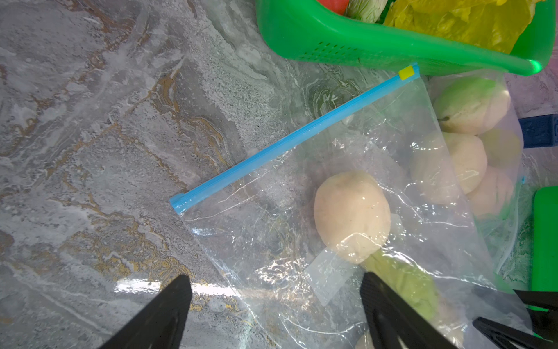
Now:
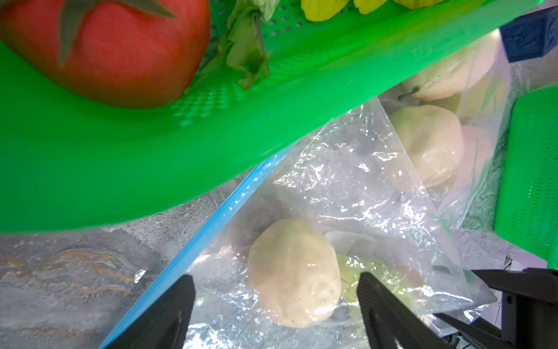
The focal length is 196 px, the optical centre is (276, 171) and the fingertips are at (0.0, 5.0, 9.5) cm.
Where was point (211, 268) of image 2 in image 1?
[271, 186]
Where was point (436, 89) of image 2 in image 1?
[462, 119]
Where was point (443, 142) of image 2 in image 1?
[469, 151]
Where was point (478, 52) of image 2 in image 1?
[493, 99]
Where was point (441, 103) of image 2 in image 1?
[466, 135]
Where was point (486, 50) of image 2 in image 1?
[499, 100]
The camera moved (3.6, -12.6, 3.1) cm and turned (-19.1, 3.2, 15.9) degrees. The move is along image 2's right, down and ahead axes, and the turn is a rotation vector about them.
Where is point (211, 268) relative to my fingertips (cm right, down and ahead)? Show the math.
In image 1: (271, 186)
Lens distortion: small
Without the rotation = (271, 186) rotated by (19.1, -3.2, -15.9) degrees = (255, 123)
Parallax in y = 123 - 268 = -145 px
Pixels from centre = 123 - 171 = -48 px
Depth = (focal length · move down - pixels from centre · move ahead) / parallax = (196 · (-12.6) - (-48) · 3.1) / (-145) = (-2469.6 - (-148.8)) / (-145) = -2320.8 / (-145) = 16.0 cm
Right of the camera ≈ -5.3 cm
Down from the camera ≈ 7.4 cm
From the fingertips = (right, down, depth) - fingertips = (-5.3, 7.4, 16.0) - (0.0, 5.0, 9.5) = (-5.3, 2.4, 6.5) cm
Between the fingers? no
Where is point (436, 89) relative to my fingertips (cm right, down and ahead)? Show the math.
In image 1: (462, 119)
Lens distortion: small
Without the rotation = (462, 119) rotated by (19.1, -3.2, -15.9) degrees = (445, -15)
Parallax in y = -15 - 89 = -104 px
Pixels from centre = -15 - 171 = -186 px
Depth = (focal length · move down - pixels from centre · move ahead) / parallax = (196 · (-12.6) - (-186) · 3.1) / (-104) = (-2469.6 - (-576.6)) / (-104) = -1893 / (-104) = 18.2 cm
Right of the camera ≈ 14.9 cm
Down from the camera ≈ -7.2 cm
From the fingertips = (right, down, depth) - fingertips = (14.9, -7.2, 18.2) - (0.0, 5.0, 9.5) = (14.9, -12.2, 8.7) cm
Between the fingers? no
